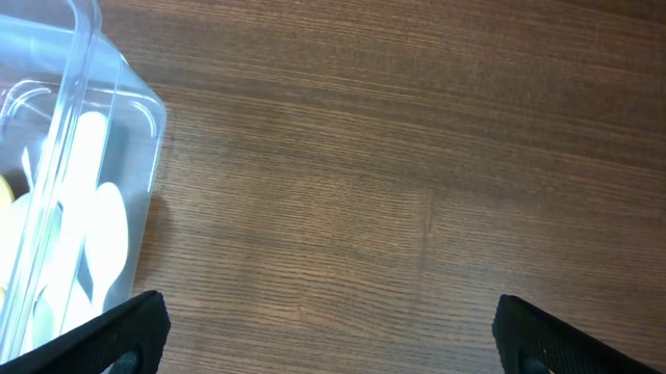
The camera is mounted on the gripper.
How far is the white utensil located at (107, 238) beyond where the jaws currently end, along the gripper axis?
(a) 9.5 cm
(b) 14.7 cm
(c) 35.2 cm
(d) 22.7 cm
a

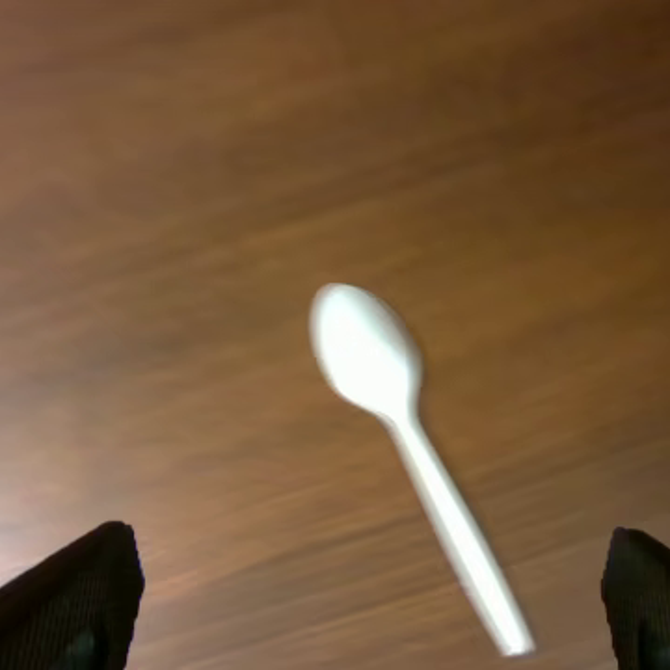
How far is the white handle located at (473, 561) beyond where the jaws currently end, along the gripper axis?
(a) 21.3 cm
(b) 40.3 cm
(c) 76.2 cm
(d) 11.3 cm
d

